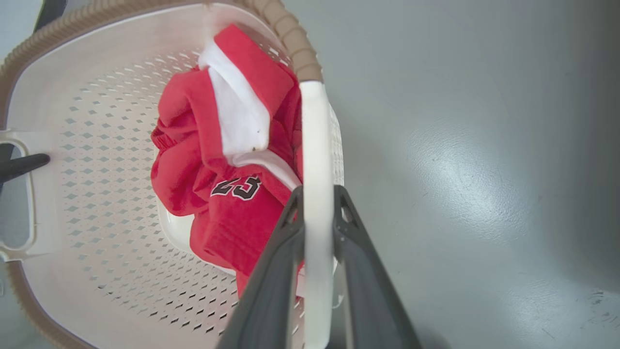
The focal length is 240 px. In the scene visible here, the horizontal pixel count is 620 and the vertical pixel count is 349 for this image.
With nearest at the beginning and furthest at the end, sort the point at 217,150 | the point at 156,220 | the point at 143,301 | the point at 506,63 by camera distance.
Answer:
1. the point at 217,150
2. the point at 506,63
3. the point at 143,301
4. the point at 156,220

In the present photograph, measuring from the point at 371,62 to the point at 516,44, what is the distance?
0.358ft

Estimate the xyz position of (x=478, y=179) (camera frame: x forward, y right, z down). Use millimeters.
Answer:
(189, 137, 4)

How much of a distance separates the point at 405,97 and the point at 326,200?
161 millimetres

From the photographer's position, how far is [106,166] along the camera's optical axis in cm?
24.0

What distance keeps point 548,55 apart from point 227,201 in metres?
0.255

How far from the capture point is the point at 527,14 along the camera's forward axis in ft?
0.557

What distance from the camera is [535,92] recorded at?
17.2 centimetres

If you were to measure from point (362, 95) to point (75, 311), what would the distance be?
30.3 cm

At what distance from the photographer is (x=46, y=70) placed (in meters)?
0.161

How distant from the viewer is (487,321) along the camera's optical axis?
0.192 metres

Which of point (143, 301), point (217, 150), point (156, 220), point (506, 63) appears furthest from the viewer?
point (156, 220)

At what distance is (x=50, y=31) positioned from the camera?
133 mm

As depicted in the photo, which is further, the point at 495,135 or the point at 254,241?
the point at 495,135

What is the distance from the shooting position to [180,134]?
0.174m

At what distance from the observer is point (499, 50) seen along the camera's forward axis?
0.178 metres

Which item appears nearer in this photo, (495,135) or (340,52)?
(495,135)

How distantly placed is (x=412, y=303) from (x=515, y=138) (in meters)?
0.162

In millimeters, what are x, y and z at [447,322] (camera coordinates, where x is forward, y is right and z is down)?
(203, 121, 129)

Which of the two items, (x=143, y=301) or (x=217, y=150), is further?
(x=143, y=301)

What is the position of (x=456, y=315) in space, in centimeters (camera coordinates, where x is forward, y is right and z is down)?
(20.0, 12.7, 12.2)

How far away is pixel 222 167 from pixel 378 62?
16.2 cm

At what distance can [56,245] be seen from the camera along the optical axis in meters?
0.207
